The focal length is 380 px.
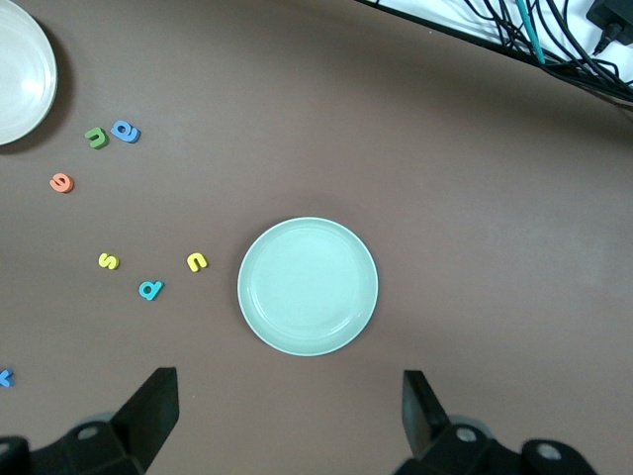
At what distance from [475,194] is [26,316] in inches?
26.88

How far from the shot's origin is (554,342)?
0.593 metres

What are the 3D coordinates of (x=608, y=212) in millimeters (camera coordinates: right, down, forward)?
(447, -41, 585)

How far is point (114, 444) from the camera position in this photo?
10.3cm

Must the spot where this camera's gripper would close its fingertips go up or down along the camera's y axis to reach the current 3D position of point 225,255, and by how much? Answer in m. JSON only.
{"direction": "up", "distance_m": 0.035}

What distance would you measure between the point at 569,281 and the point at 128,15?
76.0cm

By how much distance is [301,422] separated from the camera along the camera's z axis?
0.579 m

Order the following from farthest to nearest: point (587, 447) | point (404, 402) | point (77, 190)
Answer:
point (587, 447), point (77, 190), point (404, 402)

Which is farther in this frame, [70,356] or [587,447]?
[587,447]

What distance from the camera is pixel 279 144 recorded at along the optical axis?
553 millimetres

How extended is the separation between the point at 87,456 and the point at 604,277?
0.707m

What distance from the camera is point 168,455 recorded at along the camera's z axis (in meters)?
0.572

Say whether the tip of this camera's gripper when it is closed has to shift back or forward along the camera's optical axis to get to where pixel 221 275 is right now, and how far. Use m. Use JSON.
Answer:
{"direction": "forward", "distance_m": 0.396}

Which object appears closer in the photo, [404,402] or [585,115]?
[404,402]

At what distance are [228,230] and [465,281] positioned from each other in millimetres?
362

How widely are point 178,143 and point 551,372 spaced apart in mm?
665

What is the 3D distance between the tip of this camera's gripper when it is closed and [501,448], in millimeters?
84

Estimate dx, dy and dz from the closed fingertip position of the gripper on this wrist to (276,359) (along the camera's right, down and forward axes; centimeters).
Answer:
(-5.3, 12.1, 40.8)

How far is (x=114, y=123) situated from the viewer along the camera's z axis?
539 millimetres

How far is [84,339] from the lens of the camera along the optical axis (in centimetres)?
55.5

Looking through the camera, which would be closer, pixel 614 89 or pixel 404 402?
pixel 404 402

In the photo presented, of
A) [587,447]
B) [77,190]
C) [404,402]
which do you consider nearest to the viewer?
[404,402]

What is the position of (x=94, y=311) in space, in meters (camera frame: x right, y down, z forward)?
(-0.327, 0.105, 0.554)

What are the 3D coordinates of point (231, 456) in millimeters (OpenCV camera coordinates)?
(-132, 330, 577)

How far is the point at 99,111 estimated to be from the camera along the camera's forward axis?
0.537 m

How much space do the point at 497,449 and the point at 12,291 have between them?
0.661 meters

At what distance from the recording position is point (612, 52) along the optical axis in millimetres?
571
